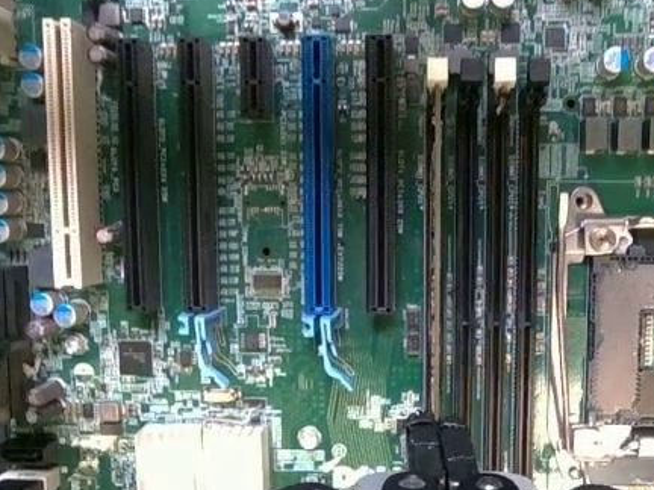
How far is point (551, 455) from me, looking through this camera in m? Digits only.
0.196

Point (560, 415) — depth in m? Digits only.
0.195

What is the distance between the camera and point (585, 428) in m? Digits only.
0.193

What depth would a depth sensor at the camera report for point (539, 217) in m? Digits only.
0.194

From where this photo was taken, how far away is point (318, 446) in m? Digits only.
0.209

At what distance from the camera does point (49, 404) appear in m? Digits only.
0.214

